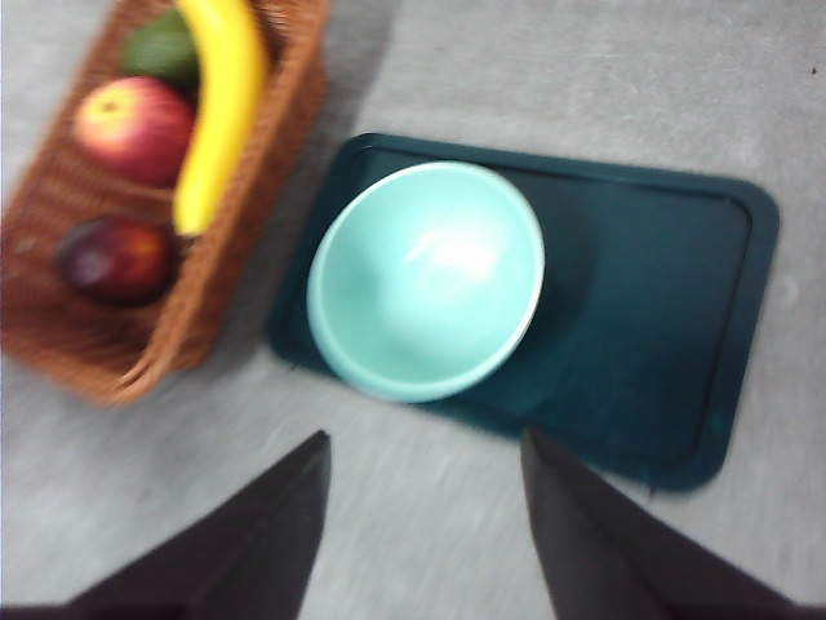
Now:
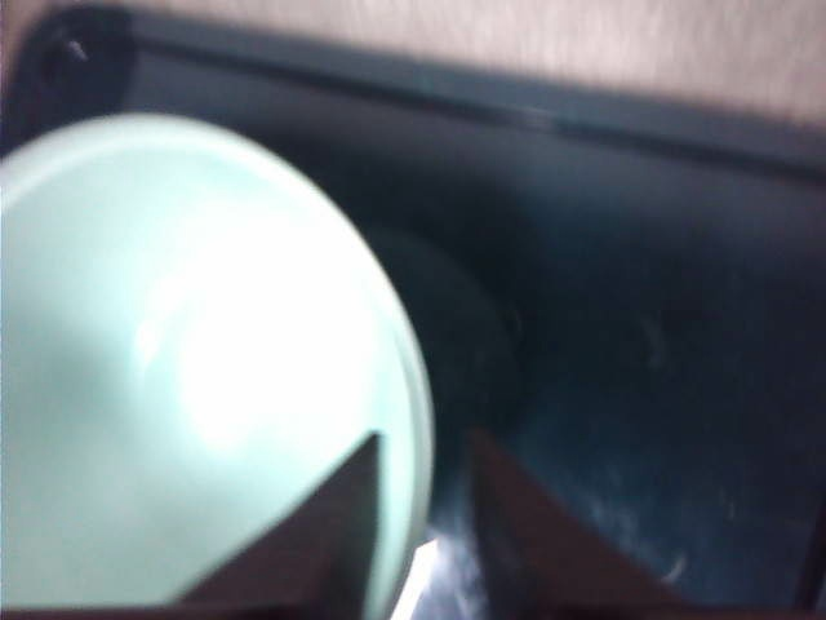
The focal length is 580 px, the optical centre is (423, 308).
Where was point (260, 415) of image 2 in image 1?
[454, 307]
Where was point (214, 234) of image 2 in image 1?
[446, 218]
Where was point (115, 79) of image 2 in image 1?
[382, 166]
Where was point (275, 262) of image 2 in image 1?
[470, 232]
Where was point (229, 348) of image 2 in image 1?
[440, 277]
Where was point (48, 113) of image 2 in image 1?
[345, 181]
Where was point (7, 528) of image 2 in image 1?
[352, 332]
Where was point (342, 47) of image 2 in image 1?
[497, 151]
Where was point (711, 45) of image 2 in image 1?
[666, 148]
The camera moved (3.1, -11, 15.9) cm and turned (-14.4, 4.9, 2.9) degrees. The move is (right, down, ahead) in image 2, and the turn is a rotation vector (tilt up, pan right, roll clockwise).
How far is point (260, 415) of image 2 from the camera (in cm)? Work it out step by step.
Same point in image 1: (454, 307)
Lens distortion: small
Without the rotation = (454, 307) rotated by (14.4, -4.9, -2.9) degrees = (400, 158)
Parallax in y = 158 - 415 = -257 px
Pixels from centre = 158 - 308 = -150 px
Depth = (focal length * move down - pixels from centre * move ahead) / parallax = (580 * (-11) - (-150) * 15.9) / (-257) = (-6380 - (-2385)) / (-257) = -3995 / (-257) = 15.5 cm
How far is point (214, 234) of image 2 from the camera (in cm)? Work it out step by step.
Same point in image 1: (446, 218)
Lens distortion: small
Without the rotation = (446, 218) rotated by (14.4, -4.9, -2.9) degrees = (387, 59)
Parallax in y = 59 - 234 = -175 px
Pixels from centre = 59 - 308 = -249 px
Depth = (focal length * move down - pixels from centre * move ahead) / parallax = (580 * (-11) - (-249) * 15.9) / (-175) = (-6380 - (-3959.1)) / (-175) = -2420.9 / (-175) = 13.8 cm
